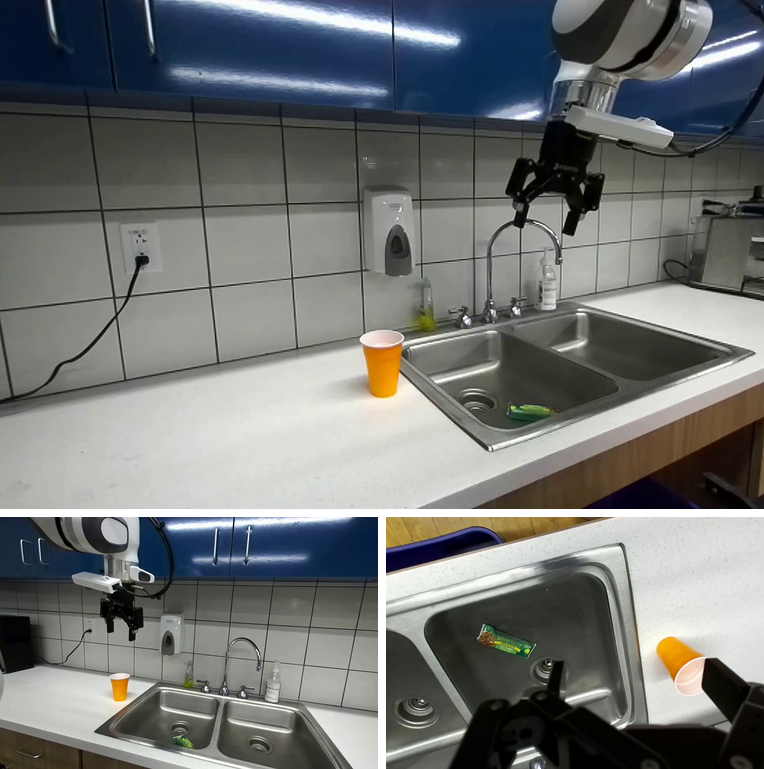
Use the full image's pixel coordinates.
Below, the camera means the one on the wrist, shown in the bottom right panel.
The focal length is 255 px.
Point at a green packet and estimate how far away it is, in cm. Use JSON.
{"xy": [508, 642], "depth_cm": 64.5}
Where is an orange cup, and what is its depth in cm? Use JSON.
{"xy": [675, 656], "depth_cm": 52.9}
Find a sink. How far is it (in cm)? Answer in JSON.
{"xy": [627, 632], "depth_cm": 55.4}
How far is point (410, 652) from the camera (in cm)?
61.8
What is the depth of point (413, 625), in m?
0.47
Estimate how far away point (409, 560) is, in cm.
74.1
